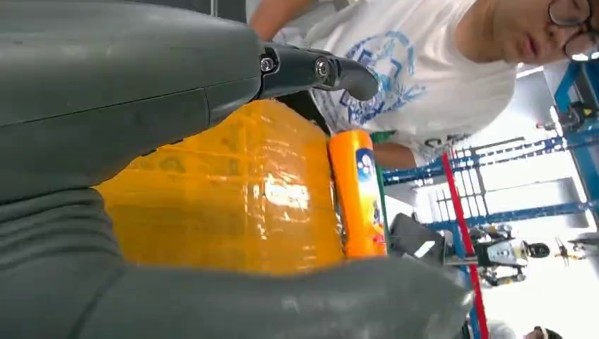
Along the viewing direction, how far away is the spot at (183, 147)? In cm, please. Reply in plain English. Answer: The spot at (183, 147) has a depth from the camera of 27.7 cm.
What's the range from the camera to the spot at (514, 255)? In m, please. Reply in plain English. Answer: Measured from the camera, the spot at (514, 255) is 3.737 m away.
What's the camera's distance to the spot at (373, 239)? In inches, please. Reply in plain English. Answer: Seen from the camera, the spot at (373, 239) lies at a depth of 19.8 in.
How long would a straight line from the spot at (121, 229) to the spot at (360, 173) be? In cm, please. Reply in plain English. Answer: A straight line from the spot at (121, 229) to the spot at (360, 173) would be 39.3 cm long.
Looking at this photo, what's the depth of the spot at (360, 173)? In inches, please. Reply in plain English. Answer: Measured from the camera, the spot at (360, 173) is 20.9 in away.
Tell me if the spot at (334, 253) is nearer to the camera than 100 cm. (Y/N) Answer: Y
